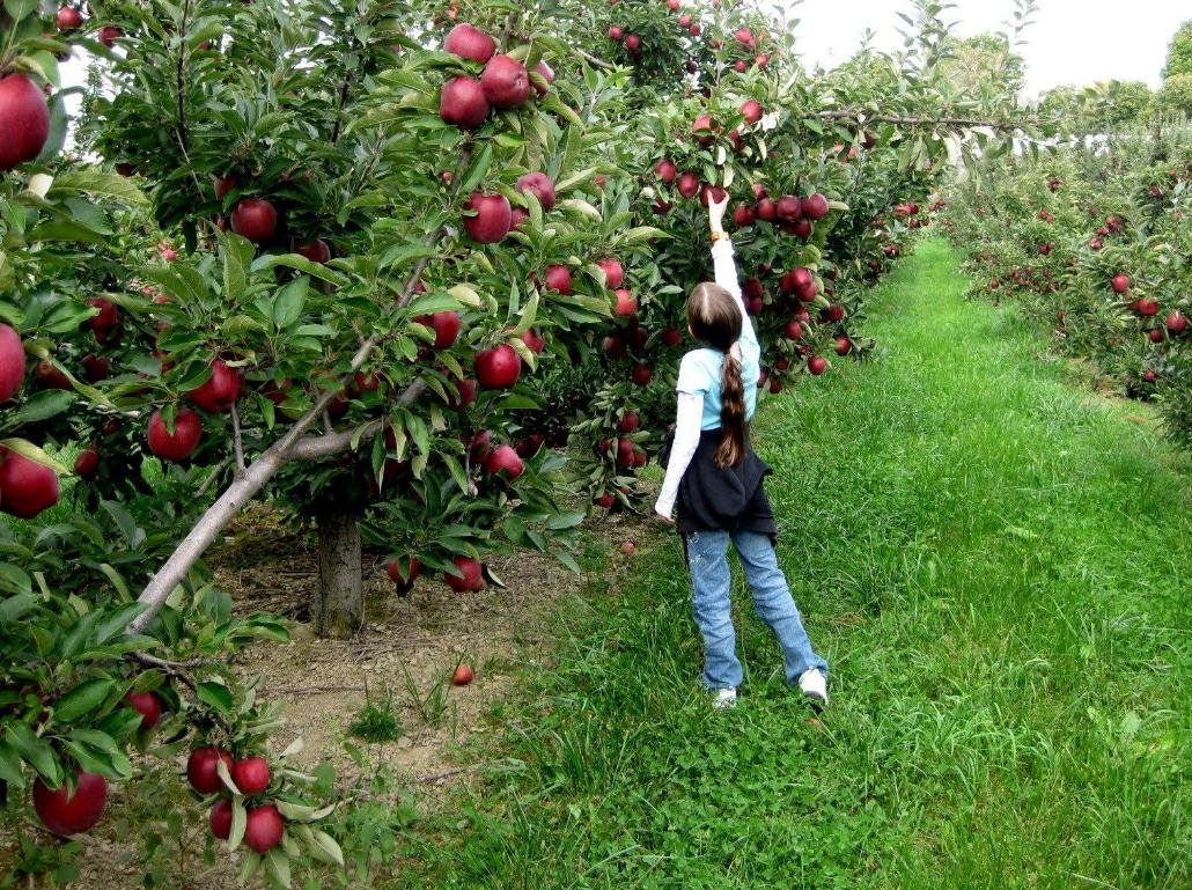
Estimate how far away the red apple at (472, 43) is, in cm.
187.6
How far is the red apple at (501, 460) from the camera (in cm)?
265.0
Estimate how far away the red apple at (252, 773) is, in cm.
180.9
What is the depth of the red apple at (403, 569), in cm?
258.6
